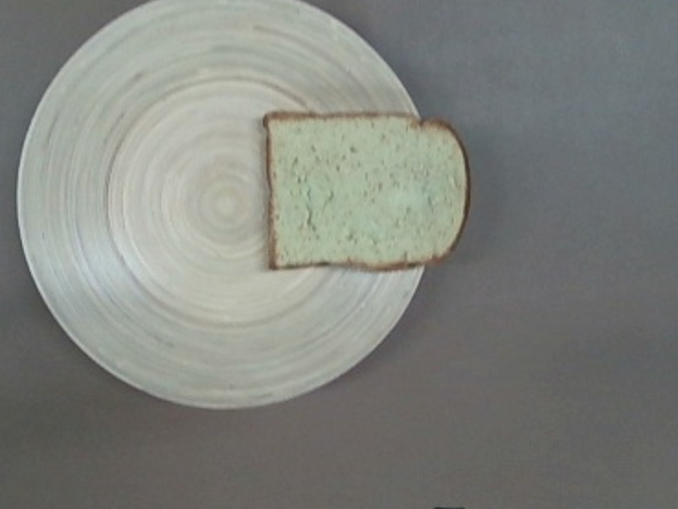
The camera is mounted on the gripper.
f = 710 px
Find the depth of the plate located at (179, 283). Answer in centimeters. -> 54.1 centimeters
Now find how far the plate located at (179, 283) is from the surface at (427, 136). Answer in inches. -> 8.5 inches
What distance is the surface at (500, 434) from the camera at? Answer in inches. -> 23.1 inches
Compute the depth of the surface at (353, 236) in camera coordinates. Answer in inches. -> 20.2 inches
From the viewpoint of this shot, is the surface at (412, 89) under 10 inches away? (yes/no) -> no
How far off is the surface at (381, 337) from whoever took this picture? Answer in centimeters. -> 53.0 centimeters
